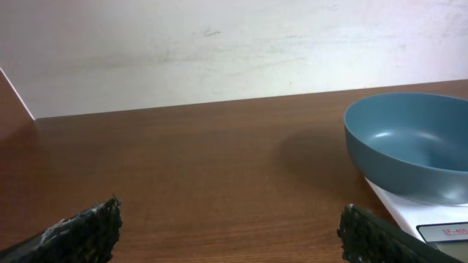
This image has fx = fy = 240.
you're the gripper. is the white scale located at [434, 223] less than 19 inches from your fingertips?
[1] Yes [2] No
[1]
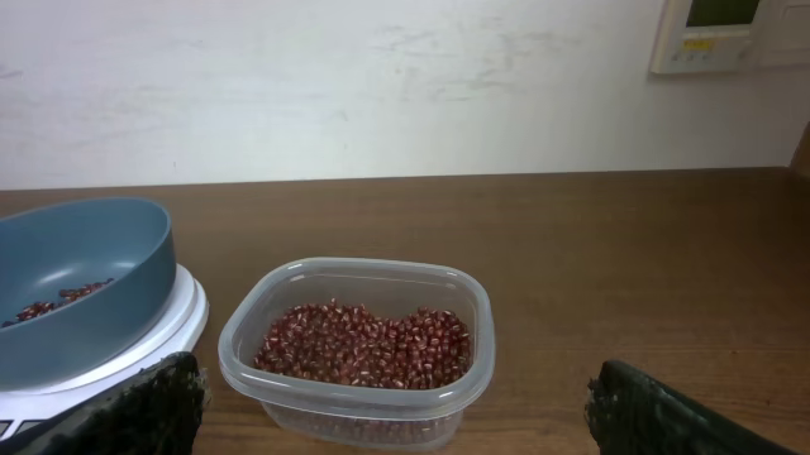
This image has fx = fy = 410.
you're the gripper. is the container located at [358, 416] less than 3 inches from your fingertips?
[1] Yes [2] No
[2]
